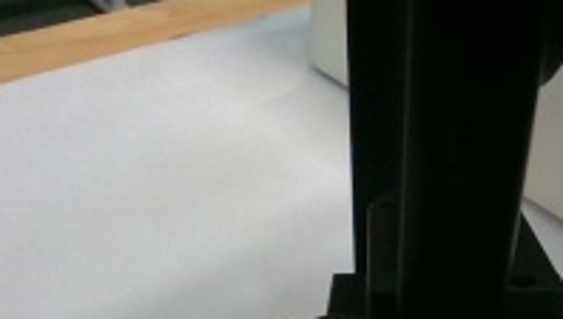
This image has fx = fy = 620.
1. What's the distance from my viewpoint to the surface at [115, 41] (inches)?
It's roughly 19.5 inches from the lens.
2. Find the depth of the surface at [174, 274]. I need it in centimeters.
Roughly 27.9 centimeters from the viewpoint.
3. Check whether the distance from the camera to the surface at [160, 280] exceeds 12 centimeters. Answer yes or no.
yes
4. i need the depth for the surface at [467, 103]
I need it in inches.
About 2.4 inches from the camera.
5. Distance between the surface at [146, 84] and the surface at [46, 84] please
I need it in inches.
Best guess: 2.2 inches.
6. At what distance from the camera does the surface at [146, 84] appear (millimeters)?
Estimated at 410 millimeters.
